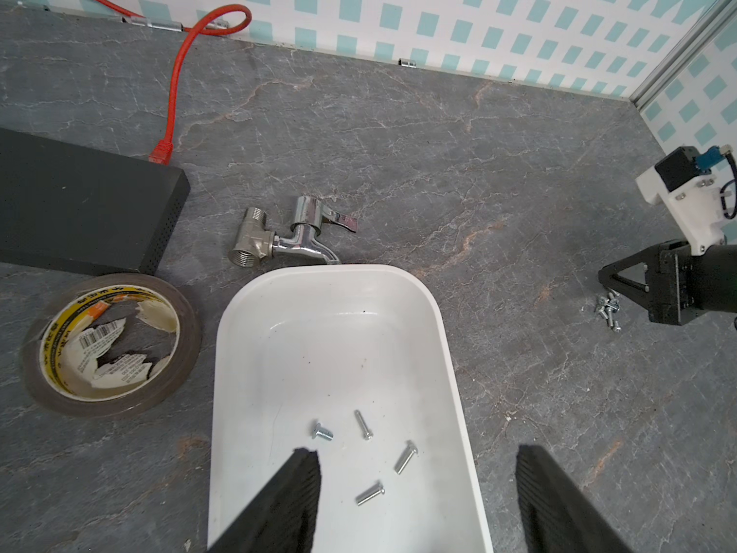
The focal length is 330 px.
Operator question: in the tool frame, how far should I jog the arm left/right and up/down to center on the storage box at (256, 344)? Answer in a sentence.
To line the gripper up with the storage box at (256, 344) in its own frame, it should move 0.130 m left and 0.076 m down.
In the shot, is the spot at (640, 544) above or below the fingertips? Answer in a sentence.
The spot at (640, 544) appears below the fingertips in the shot.
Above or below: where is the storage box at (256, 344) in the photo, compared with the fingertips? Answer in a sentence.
In the photo, the storage box at (256, 344) is above the fingertips.
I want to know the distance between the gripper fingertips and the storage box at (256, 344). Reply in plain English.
Straight-line range from the fingertips to the storage box at (256, 344): 0.217 m.
